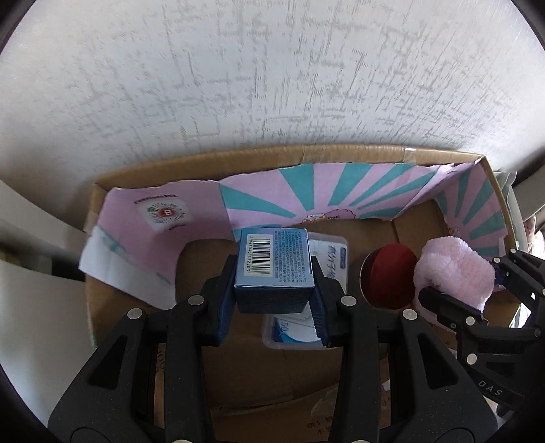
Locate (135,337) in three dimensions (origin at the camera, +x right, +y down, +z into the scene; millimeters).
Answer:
(-45, 38, 50)

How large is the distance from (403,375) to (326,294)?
47 mm

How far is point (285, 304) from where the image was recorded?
100 mm

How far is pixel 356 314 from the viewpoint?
0.064m

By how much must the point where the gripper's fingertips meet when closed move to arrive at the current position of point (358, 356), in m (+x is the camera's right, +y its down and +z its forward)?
(0.025, 0.004, -0.083)

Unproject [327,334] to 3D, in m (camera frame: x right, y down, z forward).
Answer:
(0.020, 0.039, 0.063)

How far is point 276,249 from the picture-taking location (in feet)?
0.326

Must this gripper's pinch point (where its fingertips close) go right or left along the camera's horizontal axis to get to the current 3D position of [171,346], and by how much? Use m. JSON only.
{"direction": "left", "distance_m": 0.029}

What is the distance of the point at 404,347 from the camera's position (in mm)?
49

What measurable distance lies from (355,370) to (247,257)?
6.7cm

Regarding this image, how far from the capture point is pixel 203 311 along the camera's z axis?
0.068m

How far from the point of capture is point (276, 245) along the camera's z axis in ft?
0.332

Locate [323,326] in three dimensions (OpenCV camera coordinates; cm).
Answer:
(1.9, 3.9, 6.9)

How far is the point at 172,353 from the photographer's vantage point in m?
0.047

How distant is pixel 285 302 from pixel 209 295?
0.039 metres

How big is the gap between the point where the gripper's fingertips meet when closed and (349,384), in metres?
0.094

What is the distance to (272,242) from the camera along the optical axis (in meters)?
0.102

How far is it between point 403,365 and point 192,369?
0.209 ft

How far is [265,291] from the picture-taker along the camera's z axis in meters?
0.088
